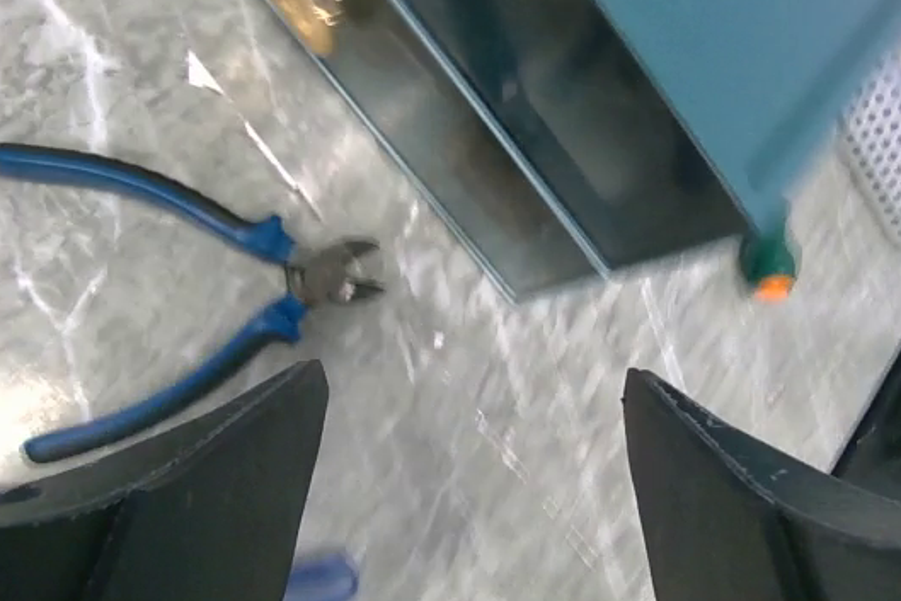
Q: To get to the blue-handled pliers at <319, 276>, does the blue handle at <31, 162> need to travel up or down in the frame?
A: Down
Q: Hey, can you tell whether the gripper is left or right of the blue handle at <31, 162> in this picture?
A: Right
Q: Someone wants to drag the blue-handled pliers at <319, 276> to the blue handle at <31, 162>. Do they drag it right or left in the picture?
A: Left
Q: Does a forward move of 2.8 in take the gripper's fingertips past the blue-handled pliers at <319, 276>?
A: No
